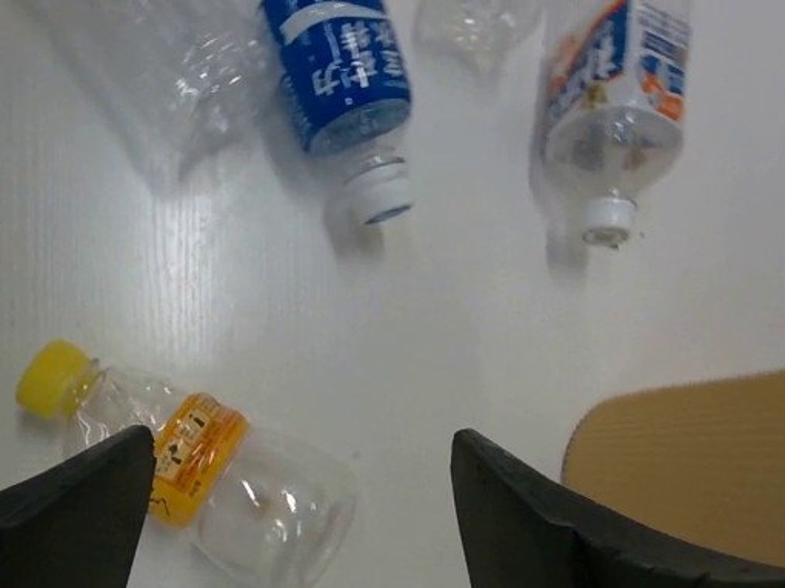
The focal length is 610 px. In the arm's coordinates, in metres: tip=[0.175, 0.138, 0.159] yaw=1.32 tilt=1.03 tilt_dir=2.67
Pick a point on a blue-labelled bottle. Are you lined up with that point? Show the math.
Blue-labelled bottle: pixel (345, 80)
Where the gripper would land if lowered straight down: (226, 440)
Error right in the image ~ 0.049 m
Error up in the image ~ 0.160 m
Image right, in the arm's axes = (cos(yaw), sin(yaw)) = (cos(1.32), sin(1.32)) = (0.248, 0.969)
Image up, in the arm's axes = (-sin(yaw), cos(yaw)) = (-0.969, 0.248)
Move = error right * image right + error up * image up = 0.049 * (0.248, 0.969) + 0.160 * (-0.969, 0.248) = (-0.143, 0.087) m
Goal = tip + move = (0.175, 0.138) + (-0.143, 0.087) = (0.032, 0.225) m
Length of the move = sqrt((-0.143)**2 + 0.087**2) = 0.167 m
Lined up (within 0.02 m)? 0.167 >= 0.02, so no
